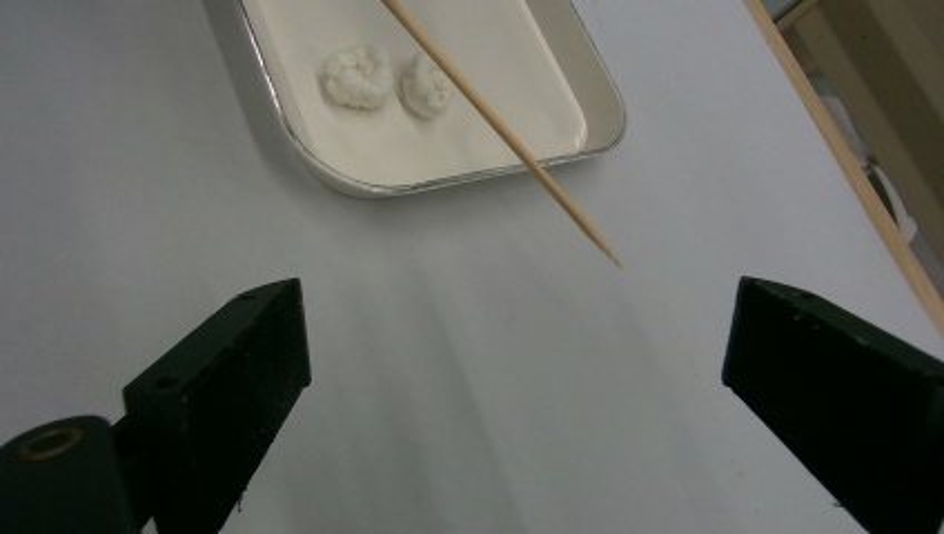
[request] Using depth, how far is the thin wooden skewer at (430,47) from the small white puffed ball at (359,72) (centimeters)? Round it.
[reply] about 3 cm
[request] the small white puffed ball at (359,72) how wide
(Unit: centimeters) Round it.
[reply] about 2 cm
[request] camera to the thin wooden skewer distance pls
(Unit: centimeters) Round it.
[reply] about 18 cm
